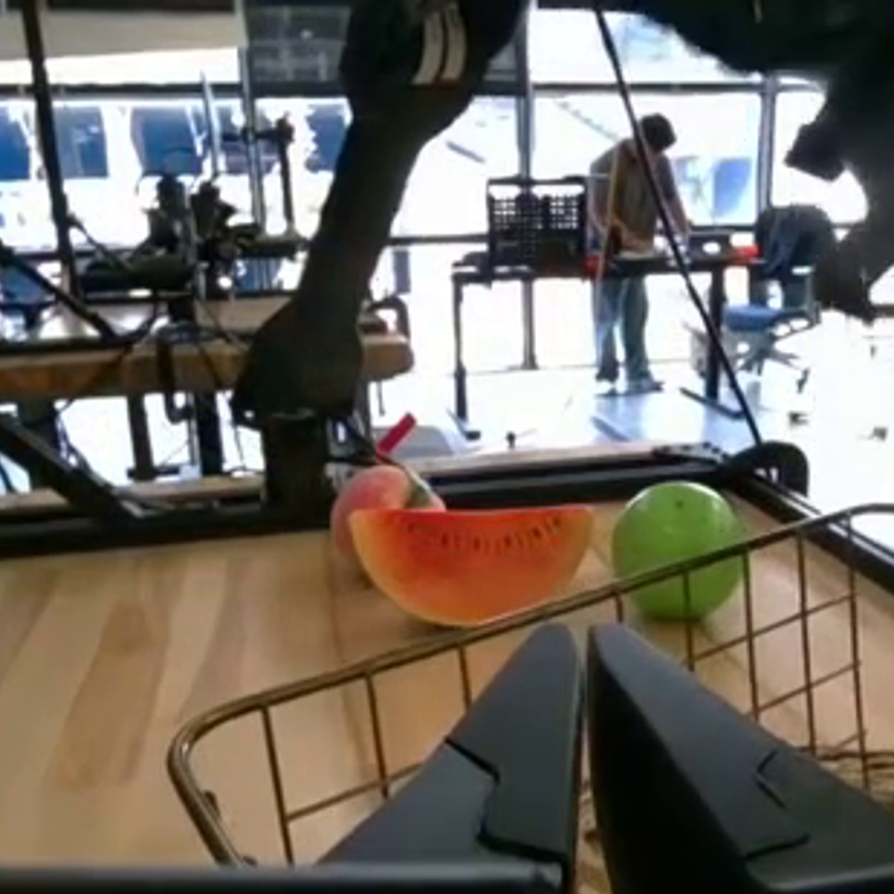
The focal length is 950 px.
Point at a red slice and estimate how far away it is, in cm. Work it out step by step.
Position in the image: (467, 565)
Edge pixels: (366, 569), (577, 565)
Size in pixels = √((577 − 366)² + (569 − 565)²) = 211 px
Real size ≈ 12.6 cm
Depth = focal length × real size ÷ size in pixels = 950 × 12.6 ÷ 211 = 56.7 cm
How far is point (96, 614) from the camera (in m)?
0.606
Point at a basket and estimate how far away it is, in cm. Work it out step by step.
Position in the image: (536, 206)
Edge pixels: (490, 222), (585, 222)
Size in pixels = 585 − 490 = 95 px
Real size ≈ 44.1 cm
Depth = focal length × real size ÷ size in pixels = 950 × 44.1 ÷ 95 = 441.0 cm
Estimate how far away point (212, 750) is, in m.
0.448
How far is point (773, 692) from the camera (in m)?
0.487
